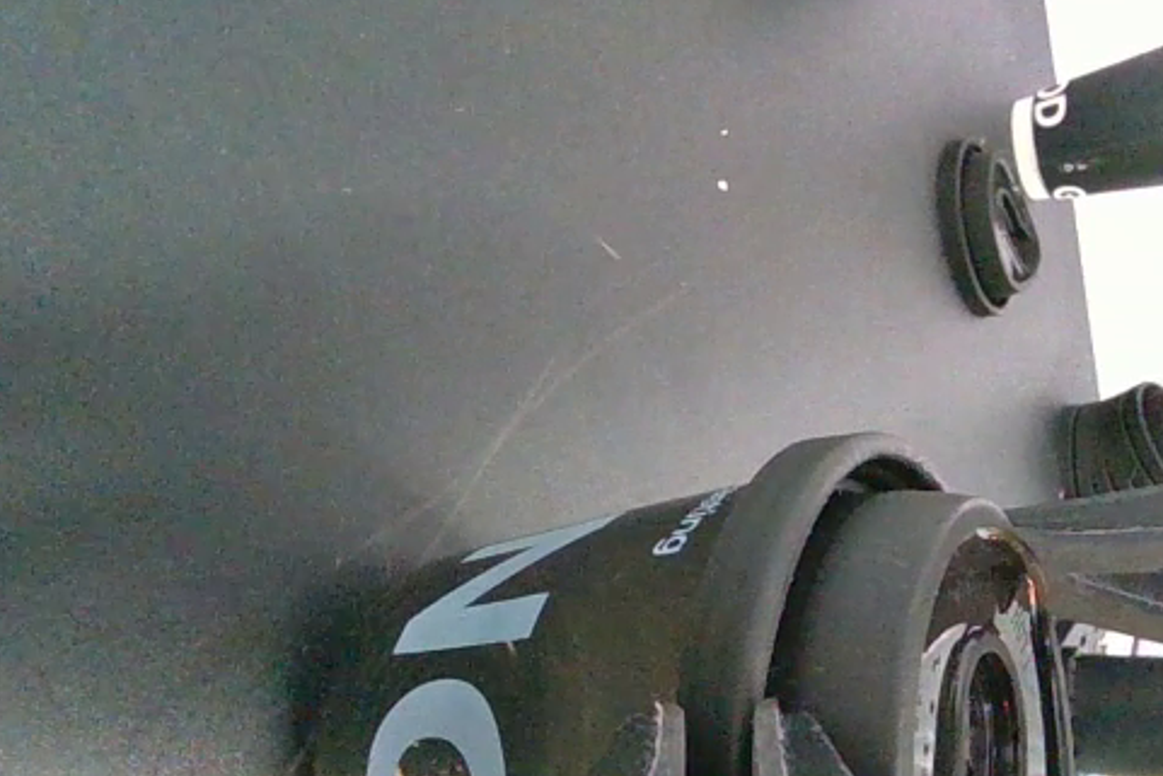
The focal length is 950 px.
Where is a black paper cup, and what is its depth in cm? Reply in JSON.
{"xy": [1091, 134], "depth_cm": 54.3}
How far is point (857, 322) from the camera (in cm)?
35.3
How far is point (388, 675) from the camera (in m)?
0.140
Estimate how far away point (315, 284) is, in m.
0.165
